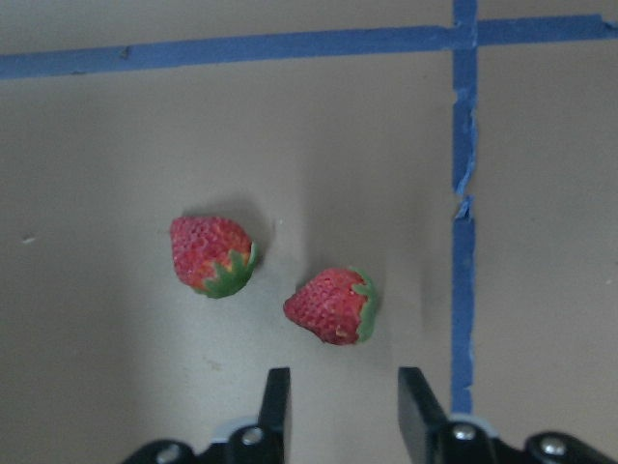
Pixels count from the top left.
The strawberry at (x=333, y=306): how wide in cm? Tell me briefly. About 3.7 cm.
Tell me the distance from the viewpoint to the strawberry at (x=333, y=306). [cm] Answer in a sentence. The strawberry at (x=333, y=306) sits about 16.9 cm away.
